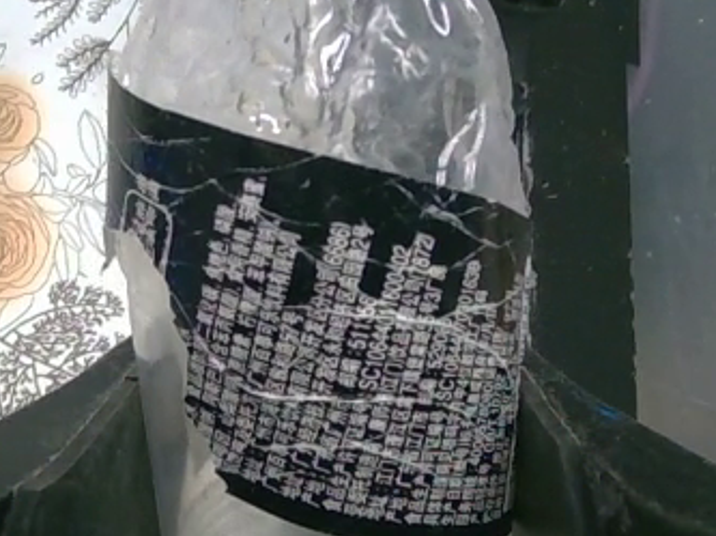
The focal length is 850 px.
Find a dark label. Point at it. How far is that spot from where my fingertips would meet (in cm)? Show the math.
Where the fingertips would meet: pixel (334, 340), depth: about 14.9 cm
Dark label: pixel (351, 295), depth: about 8.9 cm
Forward = object depth - fingertip depth = 8.9 - 14.9 = -6.0 cm
Right of the fingertips: about 0.2 cm
Down from the fingertips: about -1.2 cm
Distance = sqrt(forward^2 + right^2 + down^2) = sqrt((-6.0)^2 + 0.2^2 + (-1.2)^2) = 6.1 cm
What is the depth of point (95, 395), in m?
0.10
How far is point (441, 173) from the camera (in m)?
0.09
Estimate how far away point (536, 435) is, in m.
0.10
